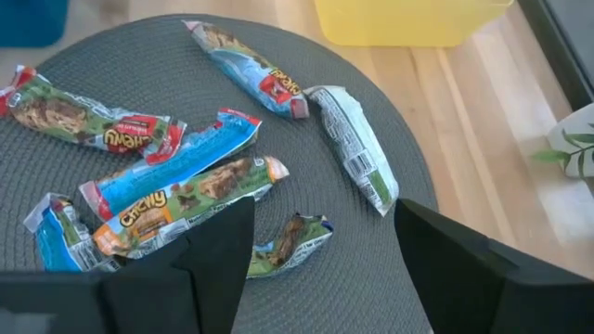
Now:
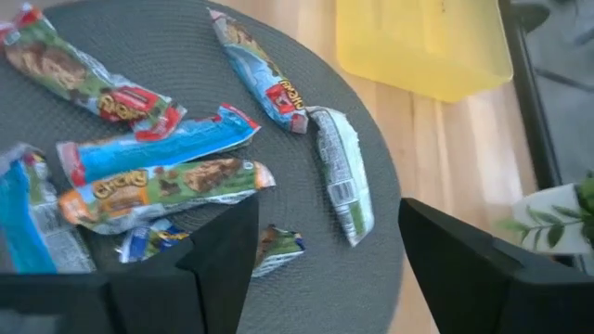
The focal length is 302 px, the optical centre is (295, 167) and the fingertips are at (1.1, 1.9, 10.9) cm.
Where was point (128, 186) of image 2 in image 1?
[150, 209]
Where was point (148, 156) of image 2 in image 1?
[162, 176]
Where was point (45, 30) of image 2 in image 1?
[41, 84]
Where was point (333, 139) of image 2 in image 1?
[337, 115]
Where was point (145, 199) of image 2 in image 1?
[168, 218]
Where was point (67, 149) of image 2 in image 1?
[89, 189]
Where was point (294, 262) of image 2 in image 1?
[327, 244]
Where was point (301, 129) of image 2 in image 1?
[303, 113]
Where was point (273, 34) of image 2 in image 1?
[252, 28]
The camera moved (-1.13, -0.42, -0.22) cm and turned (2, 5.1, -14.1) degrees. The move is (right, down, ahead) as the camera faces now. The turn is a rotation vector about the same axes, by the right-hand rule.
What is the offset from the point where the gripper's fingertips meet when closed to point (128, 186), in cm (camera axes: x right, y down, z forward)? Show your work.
Same point in image 1: (150, 209)
Lens distortion: small
Corrected for the turn = (150, 209) rotated by (-2, -5.1, 14.1) degrees = (107, 180)
Disparity in x = 107 − 128 = -21 px
Pixels from centre = 107 − 295 = -188 px
Depth = (focal length × move right − pixels from centre × move ahead) / disparity = (302 × (-1.13) − (-188) × (-0.22)) / (-21) = (-341.26 − 41.36) / (-21) = -382.62 / (-21) = 18.2 cm
Right of the camera = (x − centre x) × depth / focal length = (128 − 295) × 18.2 / 302 = -10.1 cm
Down from the camera = (y − centre y) × depth / focal length = (186 − 167) × 18.2 / 302 = 1.1 cm
Offset = (right, down, depth) − fingertips = (-10.1, 1.1, 18.2) − (1.1, 1.9, 10.9) = (-11.2, -0.8, 7.3) cm
Would closing now pinch that exact spot? no
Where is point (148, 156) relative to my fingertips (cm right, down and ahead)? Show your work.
Same point in image 1: (162, 176)
Lens distortion: small
Corrected for the turn = (162, 176) rotated by (-2, -5.1, 14.1) degrees = (129, 150)
Disparity in x = 129 − 148 = -19 px
Pixels from centre = 129 − 295 = -166 px
Depth = (focal length × move right − pixels from centre × move ahead) / disparity = (302 × (-1.13) − (-166) × (-0.22)) / (-19) = (-341.26 − 36.52) / (-19) = -377.78 / (-19) = 19.9 cm
Right of the camera = (x − centre x) × depth / focal length = (148 − 295) × 19.9 / 302 = -9.7 cm
Down from the camera = (y − centre y) × depth / focal length = (156 − 167) × 19.9 / 302 = -0.7 cm
Offset = (right, down, depth) − fingertips = (-9.7, -0.7, 19.9) − (1.1, 1.9, 10.9) = (-10.8, -2.6, 9.0) cm
Would closing now pinch that exact spot? no
